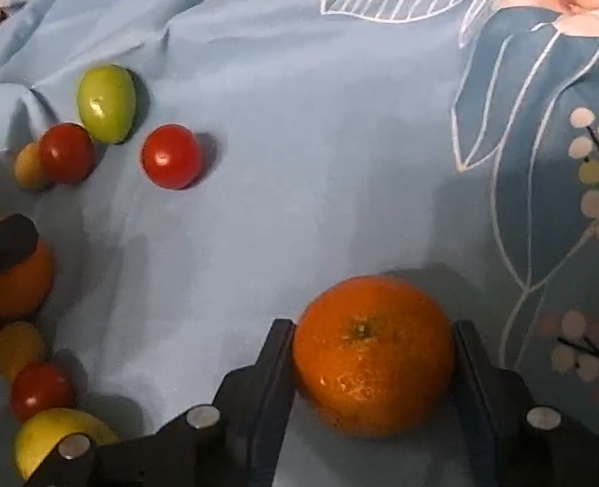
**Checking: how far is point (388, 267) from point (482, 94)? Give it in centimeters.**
~7.4 centimeters

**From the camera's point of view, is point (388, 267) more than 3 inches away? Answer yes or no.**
yes

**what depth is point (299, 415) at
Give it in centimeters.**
~12.9 centimeters

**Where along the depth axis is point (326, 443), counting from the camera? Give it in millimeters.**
~122 millimeters

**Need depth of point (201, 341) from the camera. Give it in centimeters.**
~15.2 centimeters

